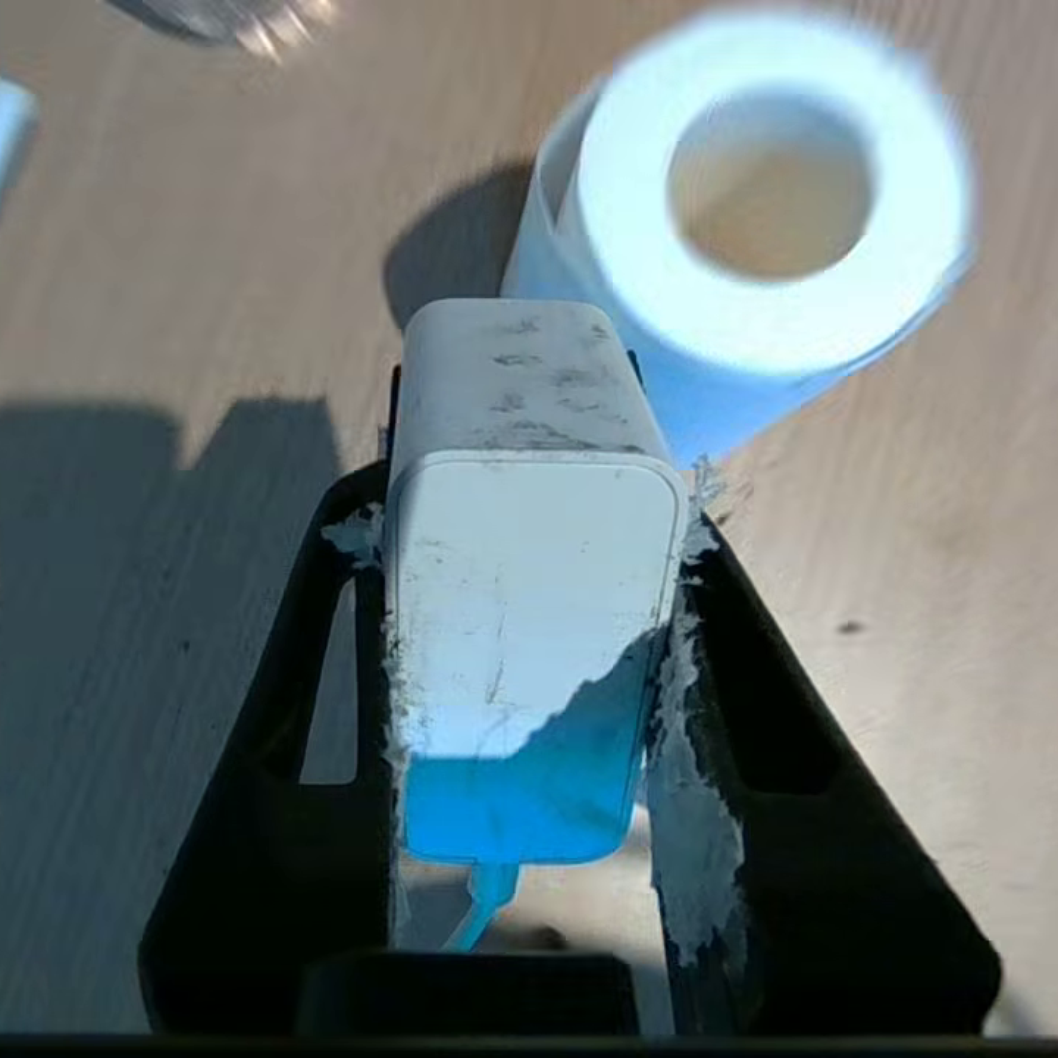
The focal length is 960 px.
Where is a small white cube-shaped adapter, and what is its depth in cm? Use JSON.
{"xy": [538, 490], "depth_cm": 9.1}
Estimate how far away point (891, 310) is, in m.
0.17
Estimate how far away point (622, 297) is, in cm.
16.4
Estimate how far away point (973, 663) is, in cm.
27.1
